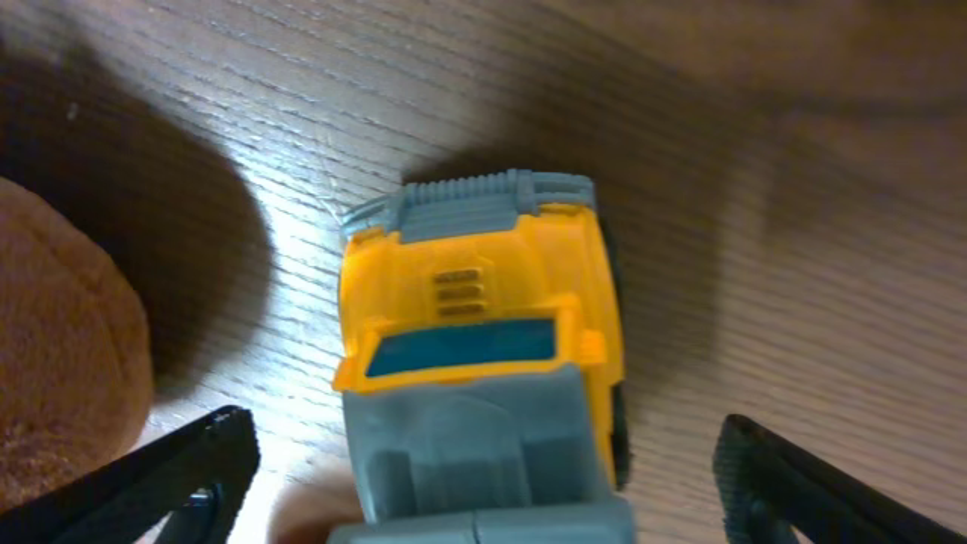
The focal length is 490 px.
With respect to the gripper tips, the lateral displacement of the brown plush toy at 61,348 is 8.8 centimetres to the left.
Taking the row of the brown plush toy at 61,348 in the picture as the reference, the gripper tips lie below it.
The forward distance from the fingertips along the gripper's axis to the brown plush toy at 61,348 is 1.4 centimetres.
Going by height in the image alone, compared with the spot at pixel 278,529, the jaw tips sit higher.
